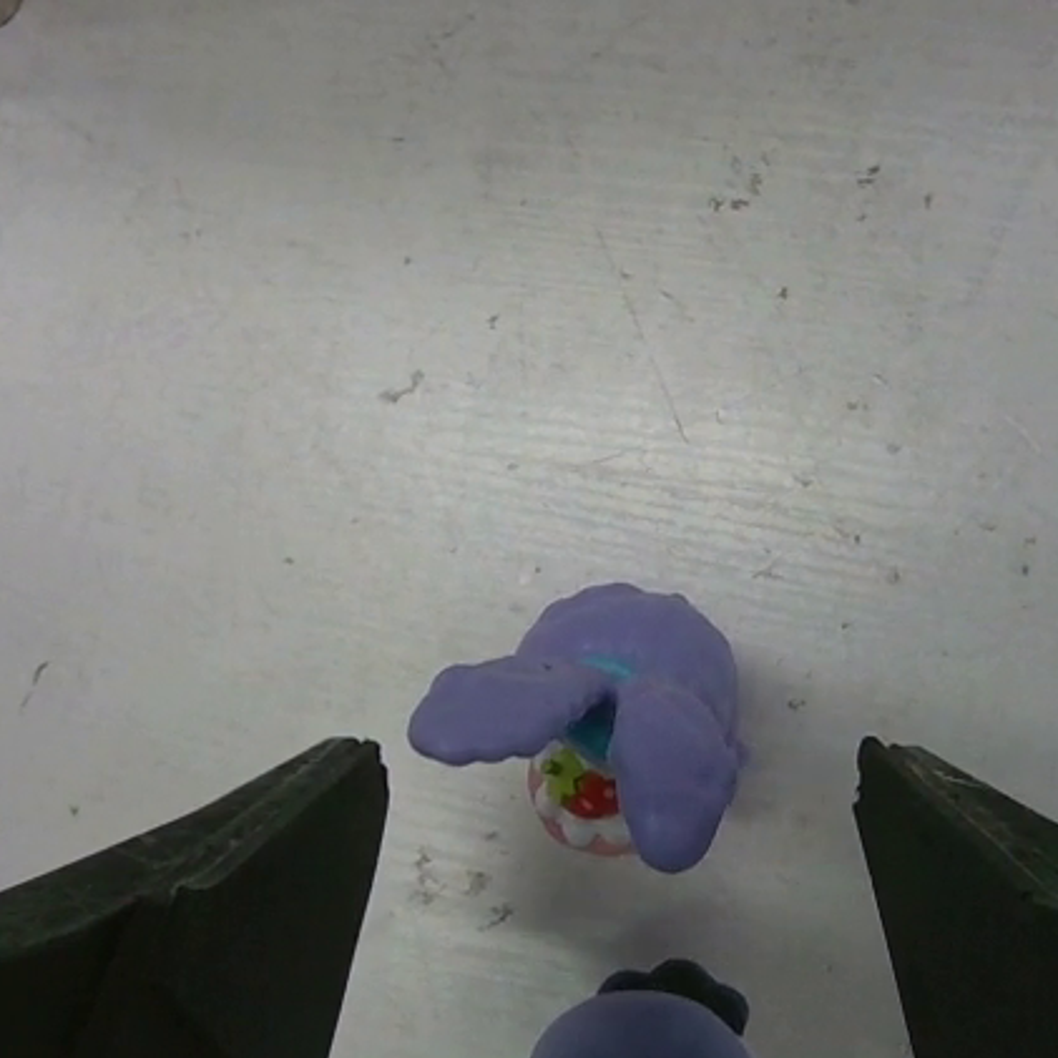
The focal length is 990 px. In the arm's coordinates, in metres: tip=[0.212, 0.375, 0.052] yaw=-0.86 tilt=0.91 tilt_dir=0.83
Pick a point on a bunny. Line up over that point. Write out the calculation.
Bunny: at (616, 689)
Going straight down, the gripper lands at: (606, 724)
Offset right in the image: about 0.005 m
Offset up in the image: about 0.007 m
Image right, in the arm's axes = (cos(yaw), sin(yaw)) = (cos(-0.86), sin(-0.86)) = (0.652, -0.758)
Image up, in the arm's axes = (-sin(yaw), cos(yaw)) = (0.758, 0.652)
Move = offset right * image right + offset up * image up = 0.005 * (0.652, -0.758) + 0.007 * (0.758, 0.652) = (0.009, 0.001) m
New position = tip + move = (0.212, 0.375) + (0.009, 0.001) = (0.221, 0.376) m
Length of the move = sqrt(0.009^2 + 0.001^2) = 0.009 m
Already lined up (within 0.02 m)? 0.009 < 0.02, so yes
